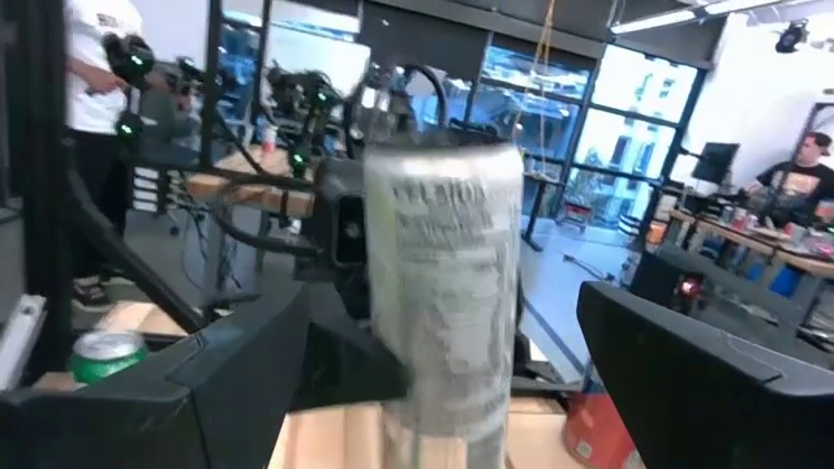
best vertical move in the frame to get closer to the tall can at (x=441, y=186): up
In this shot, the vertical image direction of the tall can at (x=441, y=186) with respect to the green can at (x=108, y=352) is up.
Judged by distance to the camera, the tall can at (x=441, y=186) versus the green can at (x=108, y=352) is closer.
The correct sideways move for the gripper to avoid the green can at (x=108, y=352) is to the right.
